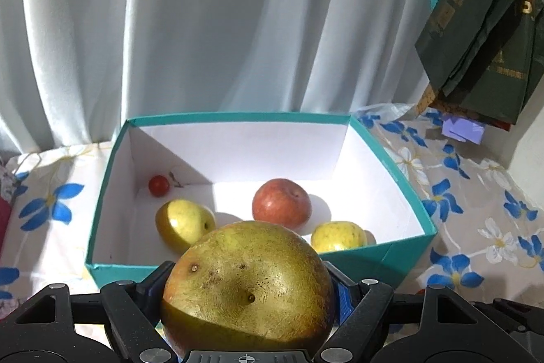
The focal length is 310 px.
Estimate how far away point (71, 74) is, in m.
0.378
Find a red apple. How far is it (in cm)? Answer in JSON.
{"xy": [282, 201], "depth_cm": 33.1}
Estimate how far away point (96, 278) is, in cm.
19.8
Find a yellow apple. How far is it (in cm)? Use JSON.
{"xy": [181, 220], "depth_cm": 29.9}
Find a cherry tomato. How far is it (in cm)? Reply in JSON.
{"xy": [158, 185], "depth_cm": 38.9}
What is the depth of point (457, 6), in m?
0.340
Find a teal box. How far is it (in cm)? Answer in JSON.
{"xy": [218, 157], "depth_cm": 39.6}
